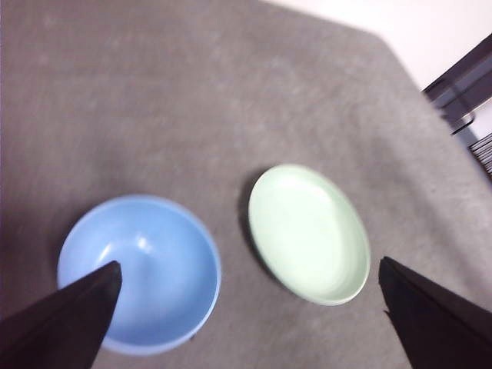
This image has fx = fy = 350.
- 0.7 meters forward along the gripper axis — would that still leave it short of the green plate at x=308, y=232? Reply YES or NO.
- NO
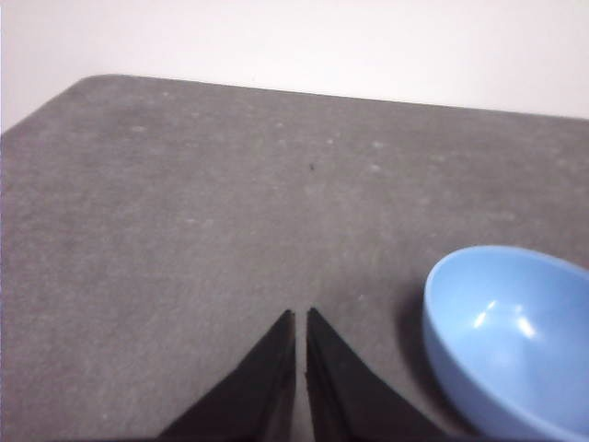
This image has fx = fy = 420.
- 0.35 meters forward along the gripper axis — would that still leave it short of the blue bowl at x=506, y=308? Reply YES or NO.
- NO
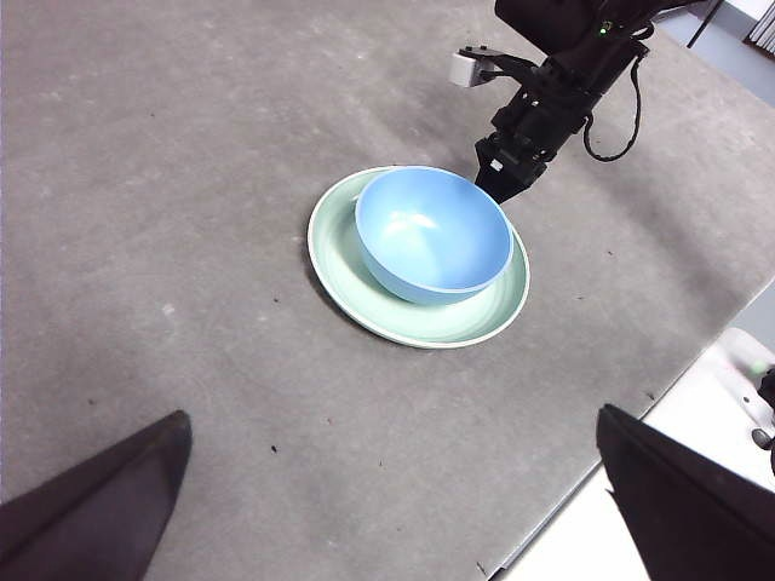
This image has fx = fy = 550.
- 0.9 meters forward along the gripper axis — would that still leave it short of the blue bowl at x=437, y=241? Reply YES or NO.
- NO
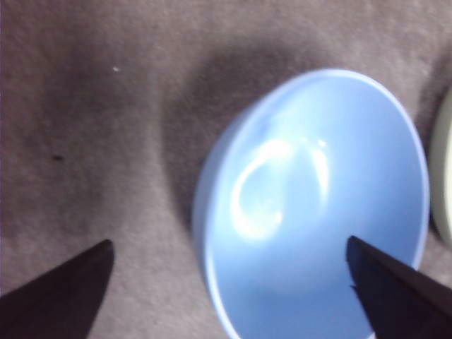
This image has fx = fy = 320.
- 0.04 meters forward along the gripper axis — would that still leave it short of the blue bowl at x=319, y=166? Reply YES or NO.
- YES
